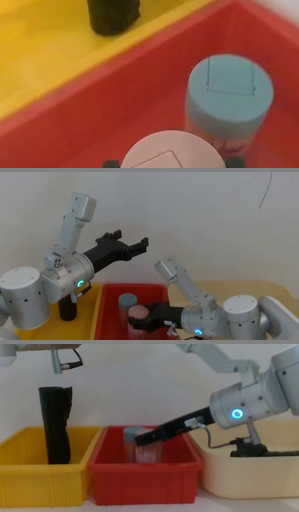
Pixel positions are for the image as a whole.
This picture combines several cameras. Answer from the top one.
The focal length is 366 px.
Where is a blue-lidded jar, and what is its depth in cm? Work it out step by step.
Location: (231, 88)
Edges: (188, 78), (265, 117)
Span in pixels = sqrt((265 - 188)^2 + (117 - 78)^2) = 86 px
Actual span: about 4.8 cm
Depth = focal length * actual span / span in pixels = 366 * 4.8 / 86 = 20.4 cm
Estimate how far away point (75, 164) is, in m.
0.27
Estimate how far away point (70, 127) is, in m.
0.24
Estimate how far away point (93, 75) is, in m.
0.23
